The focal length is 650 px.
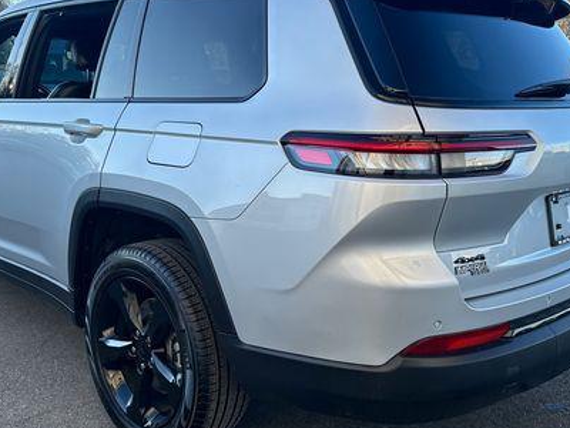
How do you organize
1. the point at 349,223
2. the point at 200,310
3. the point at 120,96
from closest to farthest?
1. the point at 349,223
2. the point at 200,310
3. the point at 120,96

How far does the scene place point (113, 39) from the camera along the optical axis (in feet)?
9.50

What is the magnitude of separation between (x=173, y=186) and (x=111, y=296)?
70cm

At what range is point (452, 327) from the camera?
6.53 feet

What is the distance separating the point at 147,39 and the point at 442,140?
1.43 meters

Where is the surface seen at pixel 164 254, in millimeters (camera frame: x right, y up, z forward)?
(-455, -153, 2428)

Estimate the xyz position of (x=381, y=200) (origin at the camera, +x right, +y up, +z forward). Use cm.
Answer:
(27, 4, 186)

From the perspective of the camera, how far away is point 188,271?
7.79 feet

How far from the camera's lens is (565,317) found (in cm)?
239

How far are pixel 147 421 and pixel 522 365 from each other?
4.79 feet

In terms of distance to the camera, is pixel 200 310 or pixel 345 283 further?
pixel 200 310

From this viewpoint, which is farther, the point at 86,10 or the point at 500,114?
the point at 86,10

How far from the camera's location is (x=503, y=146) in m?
2.04

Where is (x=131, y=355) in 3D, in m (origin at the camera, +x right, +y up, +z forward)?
(-0.65, -0.60, 2.73)

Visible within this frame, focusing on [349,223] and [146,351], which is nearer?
[349,223]

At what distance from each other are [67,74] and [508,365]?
2.71 meters

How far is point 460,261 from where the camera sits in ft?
6.59

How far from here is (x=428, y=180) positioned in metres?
1.89

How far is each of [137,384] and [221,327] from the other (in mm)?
720

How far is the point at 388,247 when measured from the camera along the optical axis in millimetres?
1921

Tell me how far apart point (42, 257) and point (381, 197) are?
2030 mm

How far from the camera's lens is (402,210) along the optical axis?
6.15 ft

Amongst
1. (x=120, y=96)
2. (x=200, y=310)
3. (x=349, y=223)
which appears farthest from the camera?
(x=120, y=96)
